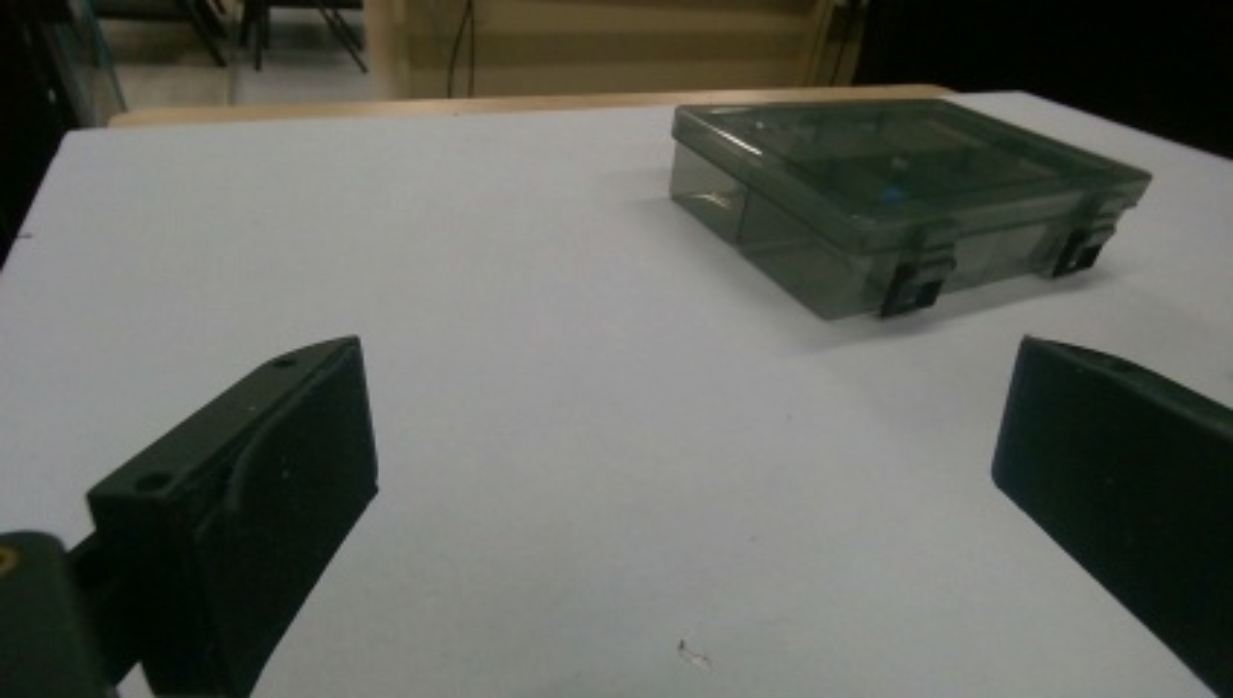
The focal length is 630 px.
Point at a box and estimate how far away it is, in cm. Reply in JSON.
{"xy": [891, 202], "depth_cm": 24.1}
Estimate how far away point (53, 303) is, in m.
0.207
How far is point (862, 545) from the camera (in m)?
0.167
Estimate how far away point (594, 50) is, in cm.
161.7
